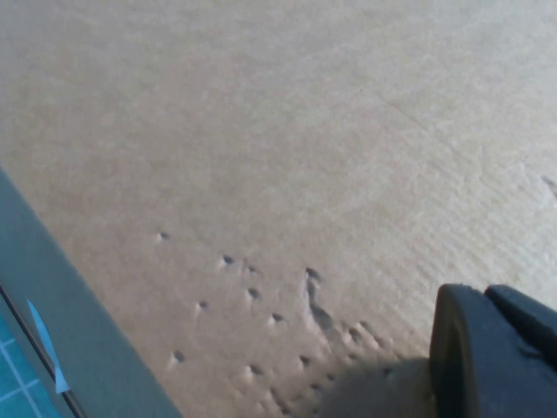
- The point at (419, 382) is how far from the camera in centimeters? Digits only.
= 11.5
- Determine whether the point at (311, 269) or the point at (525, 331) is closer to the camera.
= point at (525, 331)
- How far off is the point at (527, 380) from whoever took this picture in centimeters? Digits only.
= 8.0
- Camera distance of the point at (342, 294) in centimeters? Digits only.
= 12.3
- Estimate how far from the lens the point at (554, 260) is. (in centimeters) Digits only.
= 13.8
